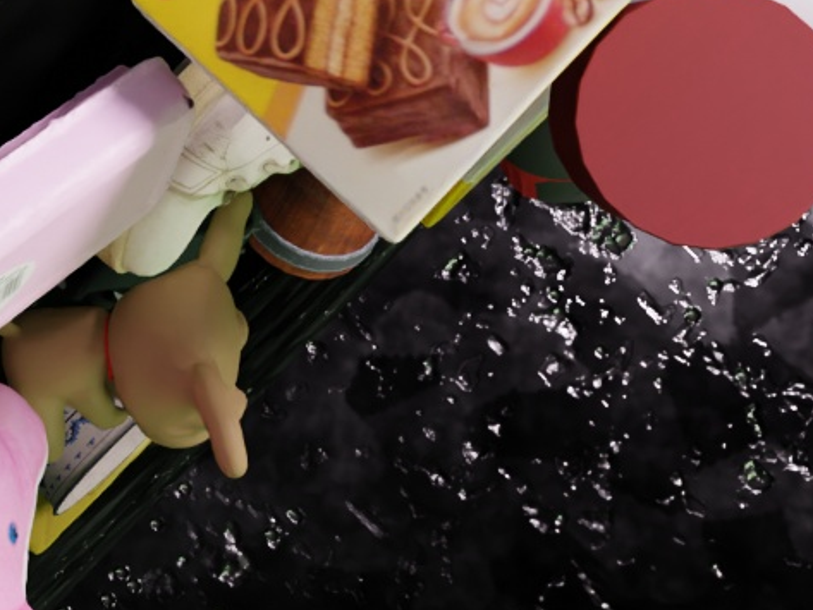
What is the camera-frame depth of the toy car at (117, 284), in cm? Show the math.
Edges: (50, 306), (251, 198)
True size across the line of sight ≈ 10.7 cm
Size in pixels = √((251 − 50)² + (306 − 198)²) = 228 px
Focal length ≈ 1580 px
Depth = focal length × true size / size in pixels = 1580 × 10.7 / 228 = 74.1 cm
